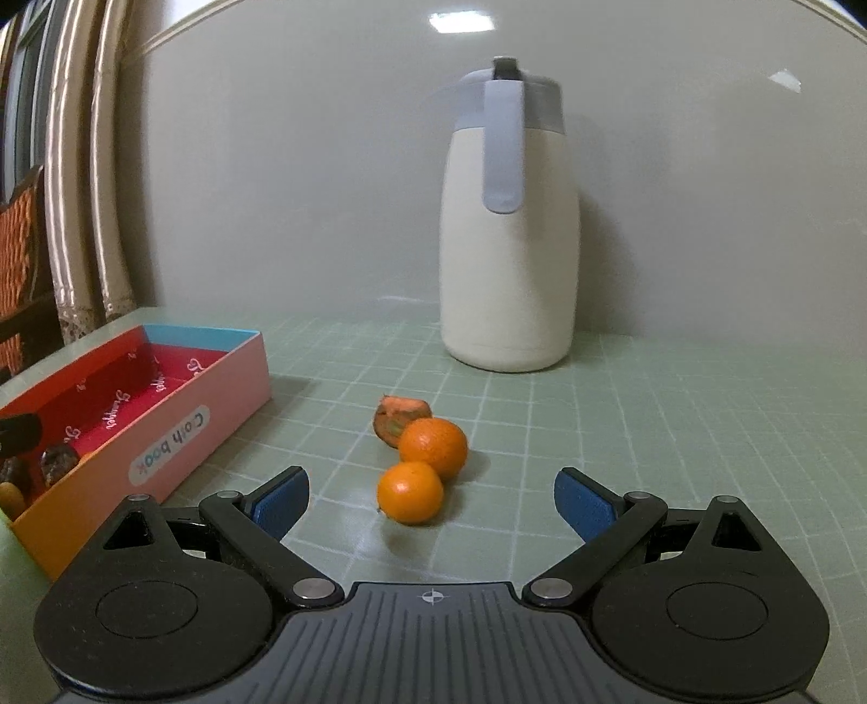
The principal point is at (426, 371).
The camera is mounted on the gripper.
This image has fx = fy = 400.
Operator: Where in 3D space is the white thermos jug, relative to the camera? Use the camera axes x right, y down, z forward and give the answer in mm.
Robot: (53, -120, 243)
